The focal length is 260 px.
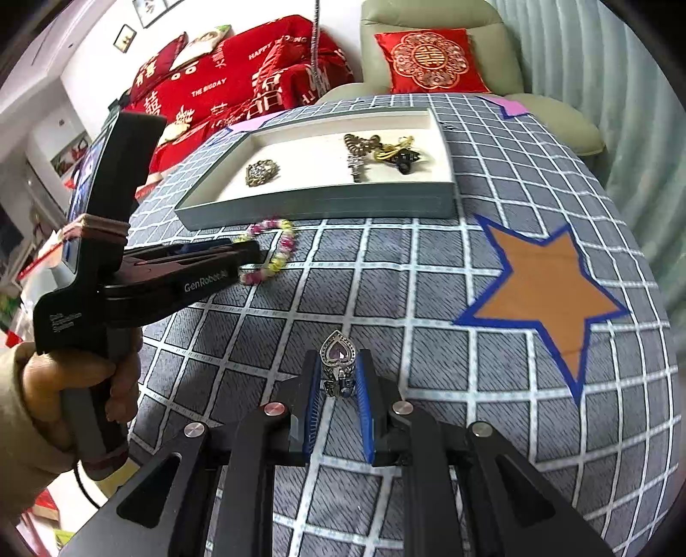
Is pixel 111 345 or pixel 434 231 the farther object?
pixel 434 231

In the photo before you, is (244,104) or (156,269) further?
(244,104)

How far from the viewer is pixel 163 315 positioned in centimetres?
10.2

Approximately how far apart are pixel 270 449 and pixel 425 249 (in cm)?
16.5

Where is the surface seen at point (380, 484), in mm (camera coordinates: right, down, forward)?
(22, 96, 106)

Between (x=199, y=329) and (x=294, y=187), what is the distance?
17.5cm

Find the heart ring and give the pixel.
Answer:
(339,358)

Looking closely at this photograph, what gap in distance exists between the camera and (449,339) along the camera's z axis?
14.2cm

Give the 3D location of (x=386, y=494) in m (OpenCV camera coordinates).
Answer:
(0.025, 0.100, 0.102)

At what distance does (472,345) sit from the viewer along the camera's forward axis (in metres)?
0.137

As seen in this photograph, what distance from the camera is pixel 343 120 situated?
32.4 centimetres

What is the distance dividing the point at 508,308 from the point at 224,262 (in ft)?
0.567

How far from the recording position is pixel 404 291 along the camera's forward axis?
0.168 metres

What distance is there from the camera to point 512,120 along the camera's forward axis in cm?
30.7

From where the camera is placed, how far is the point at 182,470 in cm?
4.5

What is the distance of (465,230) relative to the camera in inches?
7.28

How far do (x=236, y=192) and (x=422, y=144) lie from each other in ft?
0.785

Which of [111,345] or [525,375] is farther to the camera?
[525,375]
